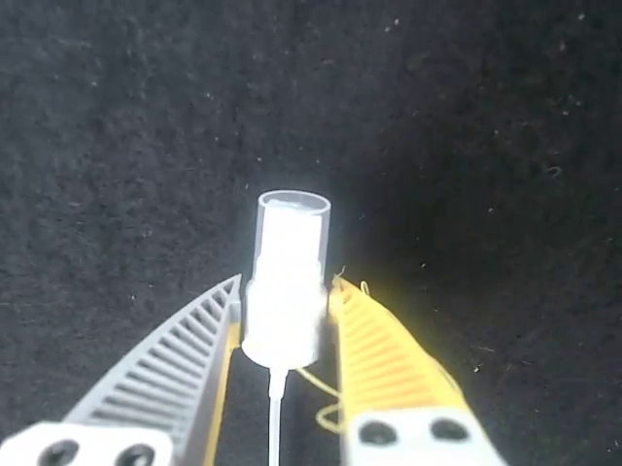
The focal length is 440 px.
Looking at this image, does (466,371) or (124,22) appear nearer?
(124,22)

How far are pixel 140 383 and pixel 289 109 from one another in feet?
0.233

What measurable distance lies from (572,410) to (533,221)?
0.229 feet

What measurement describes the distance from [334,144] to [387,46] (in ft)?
0.085

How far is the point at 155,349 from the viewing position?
9.5cm

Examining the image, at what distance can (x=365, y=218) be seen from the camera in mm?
120

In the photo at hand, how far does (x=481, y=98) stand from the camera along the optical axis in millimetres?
108

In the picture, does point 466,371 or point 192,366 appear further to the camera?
point 466,371

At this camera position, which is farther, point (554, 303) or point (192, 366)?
point (554, 303)

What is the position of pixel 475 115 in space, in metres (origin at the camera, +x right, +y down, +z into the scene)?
(0.043, -0.028, 0.109)

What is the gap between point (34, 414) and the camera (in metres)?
0.145

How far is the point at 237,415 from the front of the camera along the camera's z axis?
0.145m

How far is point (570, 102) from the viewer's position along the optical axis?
10.8cm

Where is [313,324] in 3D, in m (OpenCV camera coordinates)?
(0.003, 0.025, 0.116)

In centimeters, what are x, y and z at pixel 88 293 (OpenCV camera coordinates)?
(-6.1, 1.9, 12.9)

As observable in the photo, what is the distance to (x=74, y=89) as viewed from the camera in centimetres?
10.8

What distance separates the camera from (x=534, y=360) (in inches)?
5.31

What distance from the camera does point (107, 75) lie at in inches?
4.21

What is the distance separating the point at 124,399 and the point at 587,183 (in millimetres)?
119

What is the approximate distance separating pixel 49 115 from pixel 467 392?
5.66 inches

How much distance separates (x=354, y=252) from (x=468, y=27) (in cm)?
6.2
